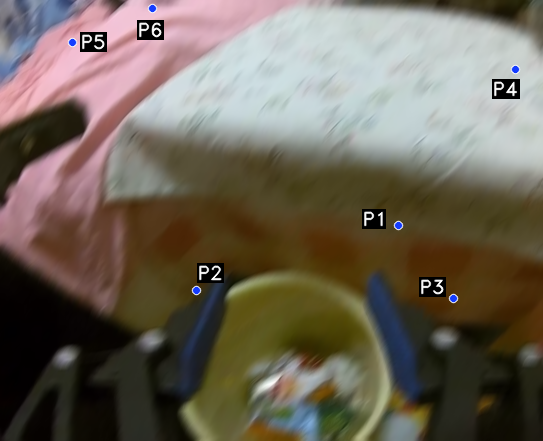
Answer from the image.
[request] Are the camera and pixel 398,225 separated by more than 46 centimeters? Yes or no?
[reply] No
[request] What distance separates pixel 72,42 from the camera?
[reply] 78.2 centimeters
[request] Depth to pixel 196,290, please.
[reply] 44.3 centimeters
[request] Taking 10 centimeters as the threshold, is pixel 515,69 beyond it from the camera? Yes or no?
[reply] Yes
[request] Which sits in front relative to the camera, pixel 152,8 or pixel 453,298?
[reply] Pixel 453,298
